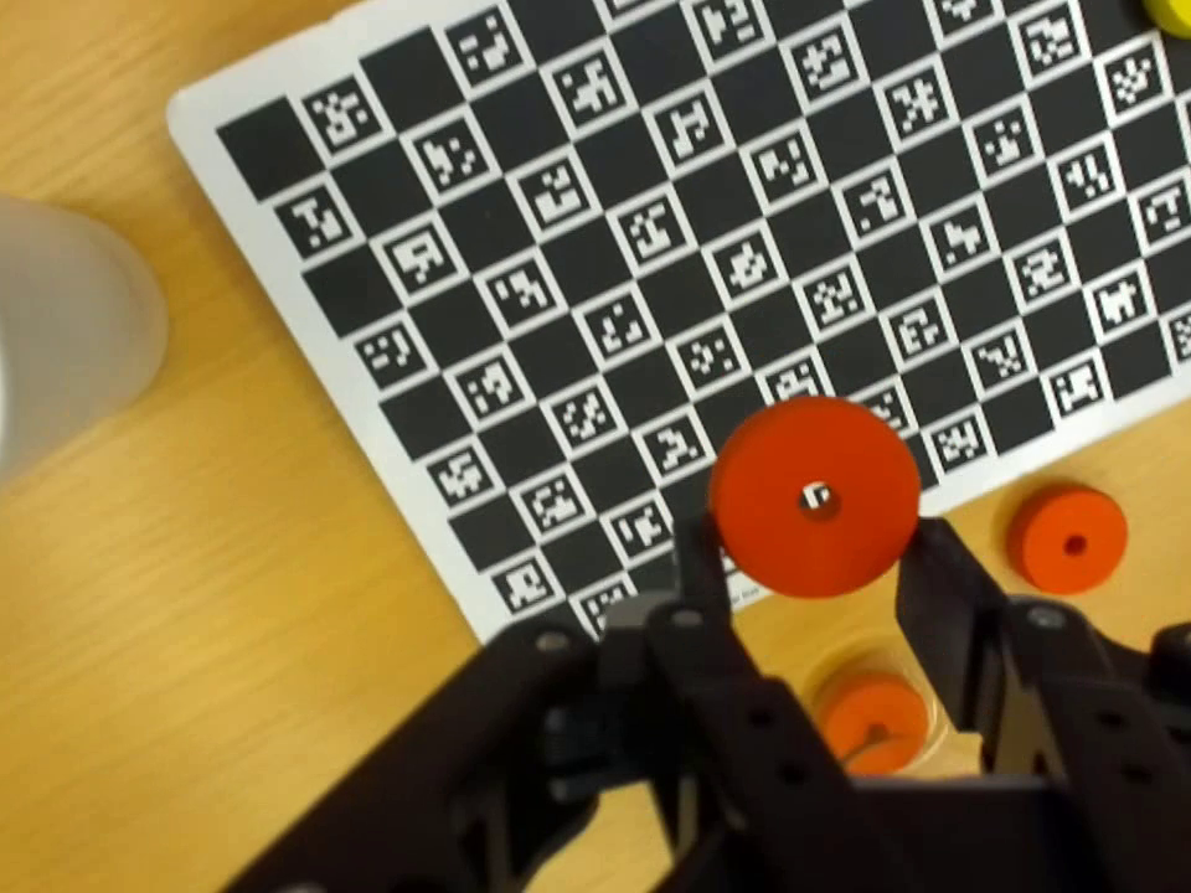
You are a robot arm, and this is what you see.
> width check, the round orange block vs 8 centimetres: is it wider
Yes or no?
no
